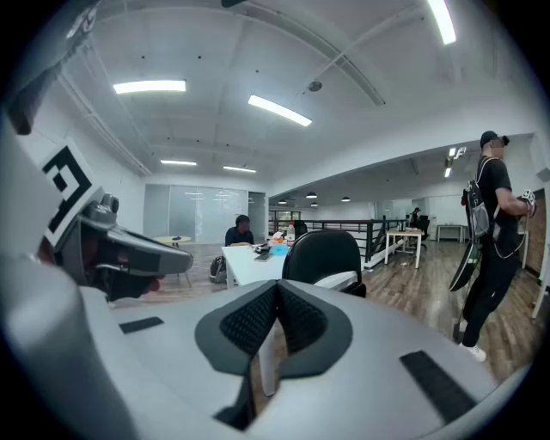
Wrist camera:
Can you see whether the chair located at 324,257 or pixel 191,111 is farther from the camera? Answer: The farther one is pixel 191,111.
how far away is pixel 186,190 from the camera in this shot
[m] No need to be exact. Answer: About 5.1 meters from the camera.
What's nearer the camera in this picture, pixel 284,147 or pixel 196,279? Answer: Pixel 196,279 is closer.
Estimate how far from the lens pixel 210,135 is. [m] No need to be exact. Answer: 4.0 meters or so.
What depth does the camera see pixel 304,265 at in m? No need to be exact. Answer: Around 0.4 meters.
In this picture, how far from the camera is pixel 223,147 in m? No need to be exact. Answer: Maybe 4.8 meters.
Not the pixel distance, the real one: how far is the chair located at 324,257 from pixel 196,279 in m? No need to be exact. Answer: Roughly 2.5 meters.
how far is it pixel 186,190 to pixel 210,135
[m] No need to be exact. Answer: Best guess: 2.7 meters.
